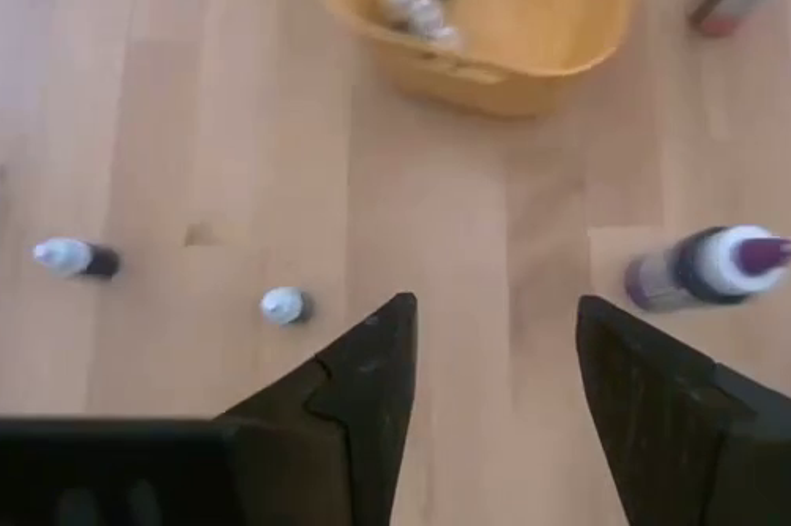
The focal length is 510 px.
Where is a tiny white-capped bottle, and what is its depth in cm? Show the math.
Pixel: (71, 257)
Edge pixels: (33, 256), (118, 259)
Size in the image = sqrt((118 - 33)**2 + (259 - 256)**2) = 85 px
Real size ~ 4.4 cm
Distance = focal length * real size / size in the image = 510 * 4.4 / 85 = 26.4 cm
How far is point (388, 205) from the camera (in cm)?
30.2
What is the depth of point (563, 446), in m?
0.279
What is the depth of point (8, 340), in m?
0.286
